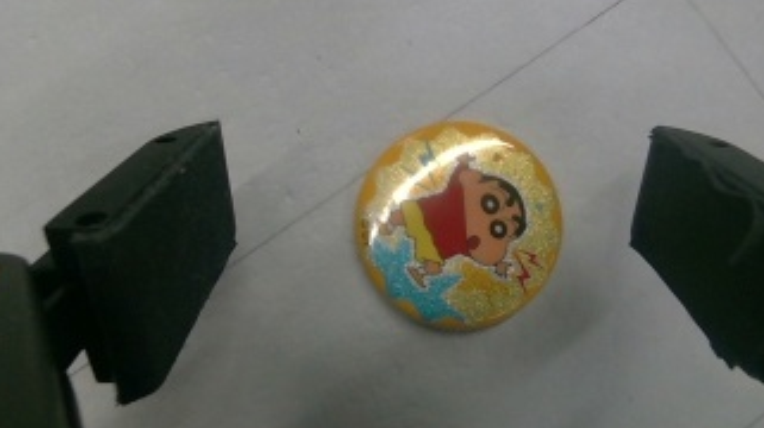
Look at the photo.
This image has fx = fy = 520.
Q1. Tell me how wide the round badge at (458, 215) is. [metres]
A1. 0.043

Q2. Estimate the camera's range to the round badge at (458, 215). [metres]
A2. 0.108

